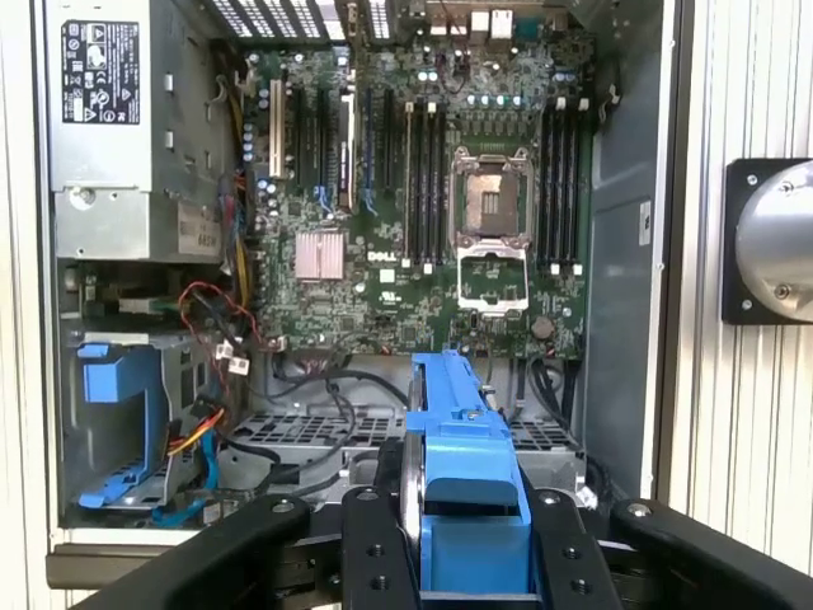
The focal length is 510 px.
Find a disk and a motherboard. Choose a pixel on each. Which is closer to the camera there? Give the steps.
Disk: pixel (464, 456), depth ~ 10.7 cm
Motherboard: pixel (419, 215), depth ~ 46.7 cm
Comparison: 10.7 < 46.7
Closer: disk
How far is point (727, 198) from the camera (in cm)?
48.5
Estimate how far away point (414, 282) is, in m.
0.47
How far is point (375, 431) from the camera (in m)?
0.45
